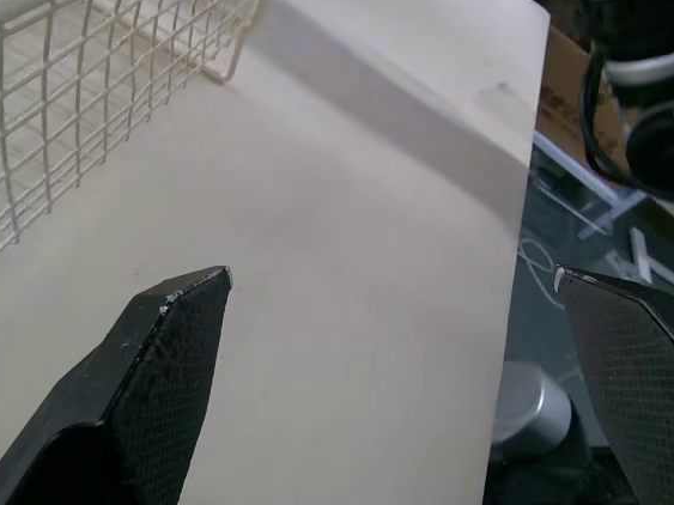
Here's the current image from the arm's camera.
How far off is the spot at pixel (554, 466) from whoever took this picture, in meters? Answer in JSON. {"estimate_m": 0.328}
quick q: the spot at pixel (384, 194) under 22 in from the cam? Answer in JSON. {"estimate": true}
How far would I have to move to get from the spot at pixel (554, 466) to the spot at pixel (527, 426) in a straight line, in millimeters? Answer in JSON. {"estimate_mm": 31}
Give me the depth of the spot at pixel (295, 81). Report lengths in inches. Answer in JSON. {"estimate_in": 10.8}
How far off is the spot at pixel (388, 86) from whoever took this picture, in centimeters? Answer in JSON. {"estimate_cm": 31.7}
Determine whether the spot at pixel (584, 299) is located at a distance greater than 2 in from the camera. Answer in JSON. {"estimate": true}
